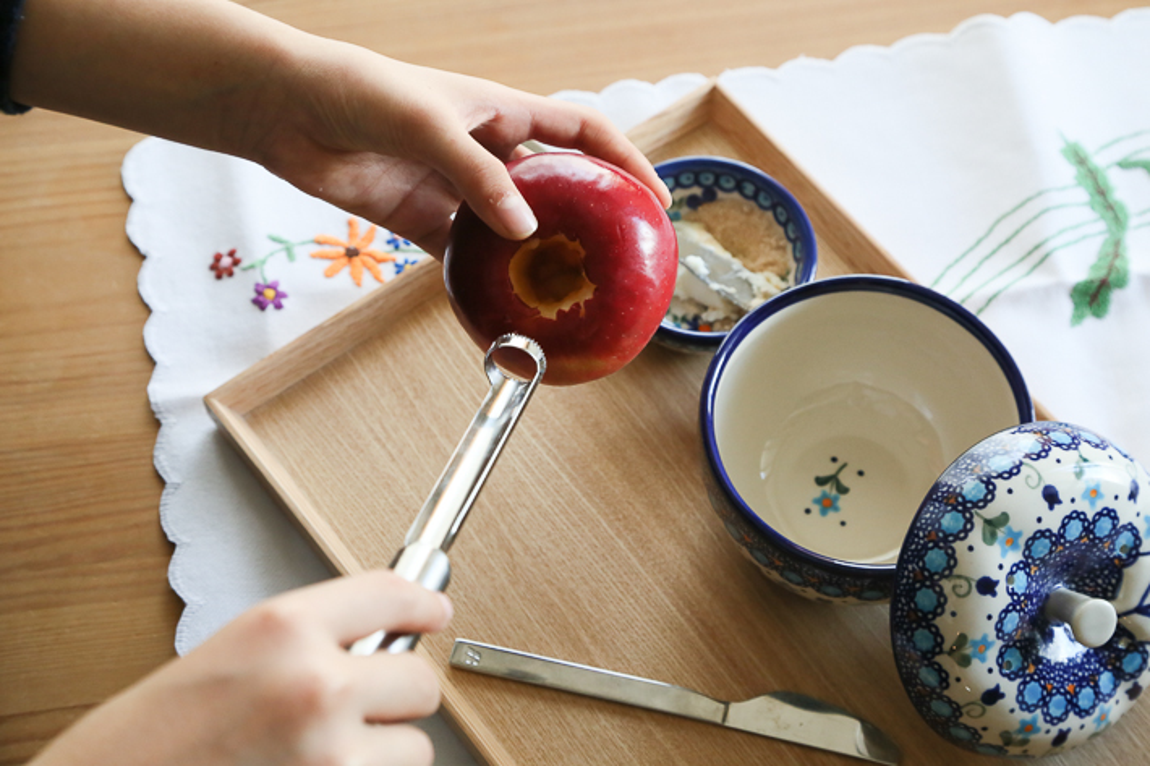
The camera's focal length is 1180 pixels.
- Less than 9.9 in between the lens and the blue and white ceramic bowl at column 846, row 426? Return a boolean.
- False
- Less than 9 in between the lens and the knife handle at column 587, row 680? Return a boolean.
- False
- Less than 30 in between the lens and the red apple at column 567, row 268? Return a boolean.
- True
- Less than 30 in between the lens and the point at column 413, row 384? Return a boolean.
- True
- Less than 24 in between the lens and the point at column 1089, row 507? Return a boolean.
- True
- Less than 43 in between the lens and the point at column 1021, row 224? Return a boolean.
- True
